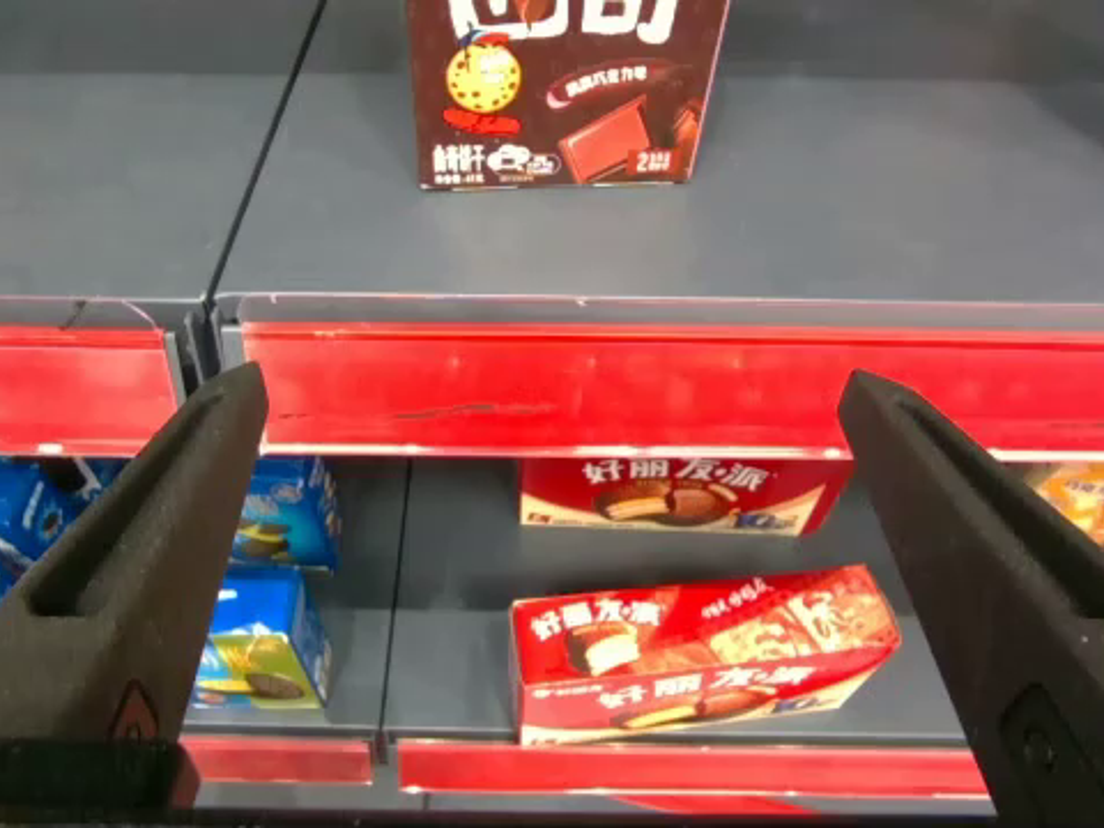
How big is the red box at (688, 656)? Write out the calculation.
Real size ≈ 22.6 cm
Opposite edges: (520, 674), (898, 635)
Apparent size = √((898 − 520)² + (674 − 635)²) = 380 px
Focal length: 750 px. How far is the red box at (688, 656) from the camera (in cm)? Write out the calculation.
Distance = focal length × real size / apparent size = 750 × 22.6 / 380 = 44.6 cm
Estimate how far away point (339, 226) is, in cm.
23.4
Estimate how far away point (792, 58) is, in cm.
29.8
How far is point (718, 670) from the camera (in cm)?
43.6
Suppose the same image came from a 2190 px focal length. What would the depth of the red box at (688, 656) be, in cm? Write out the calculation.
Distance = focal length × real size / apparent size = 2190 × 22.6 / 380 = 130.2 cm
